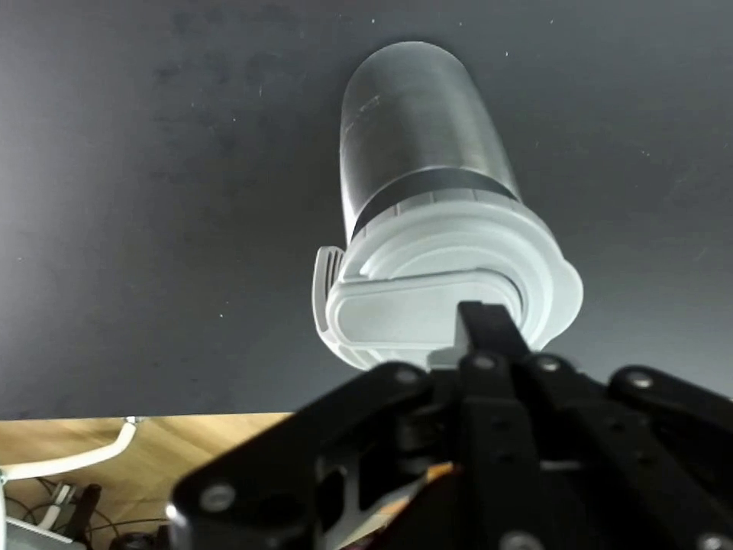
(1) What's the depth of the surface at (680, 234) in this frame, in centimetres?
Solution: 47.5 centimetres
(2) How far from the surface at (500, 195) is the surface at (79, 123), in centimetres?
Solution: 34.8 centimetres
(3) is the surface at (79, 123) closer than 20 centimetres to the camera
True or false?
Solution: False
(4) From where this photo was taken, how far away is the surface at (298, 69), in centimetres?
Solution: 39.6 centimetres
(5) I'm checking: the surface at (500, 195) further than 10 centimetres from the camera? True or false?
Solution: True
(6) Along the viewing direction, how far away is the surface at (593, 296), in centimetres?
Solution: 51.2 centimetres
